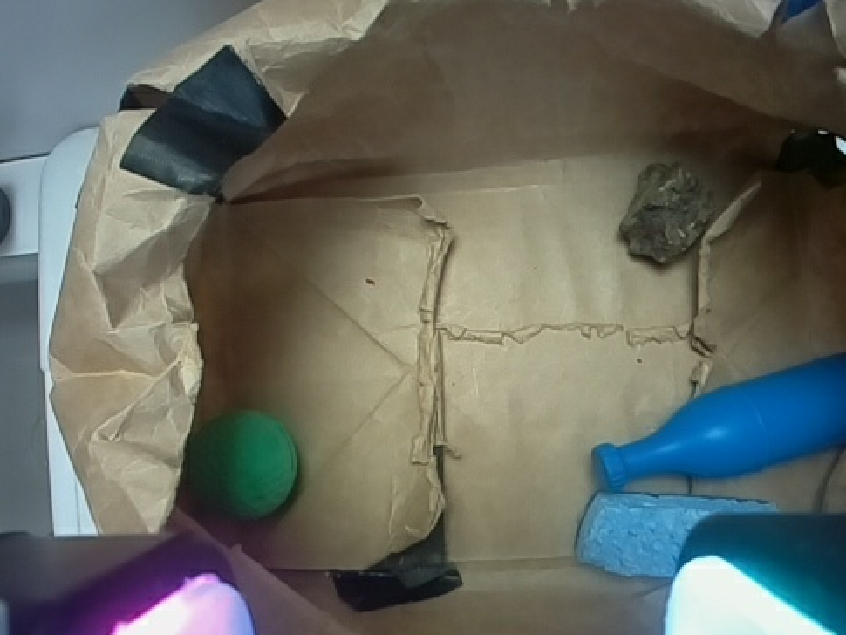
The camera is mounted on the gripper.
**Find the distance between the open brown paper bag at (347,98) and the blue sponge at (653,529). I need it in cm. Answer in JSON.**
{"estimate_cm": 18.9}

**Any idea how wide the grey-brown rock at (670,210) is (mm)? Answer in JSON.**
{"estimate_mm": 30}

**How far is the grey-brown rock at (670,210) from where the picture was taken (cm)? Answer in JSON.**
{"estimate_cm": 21.3}

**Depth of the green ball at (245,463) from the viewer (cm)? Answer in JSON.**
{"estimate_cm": 20.1}

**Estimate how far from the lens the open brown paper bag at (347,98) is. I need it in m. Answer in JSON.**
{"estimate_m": 0.202}

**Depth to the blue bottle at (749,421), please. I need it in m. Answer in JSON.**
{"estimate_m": 0.201}

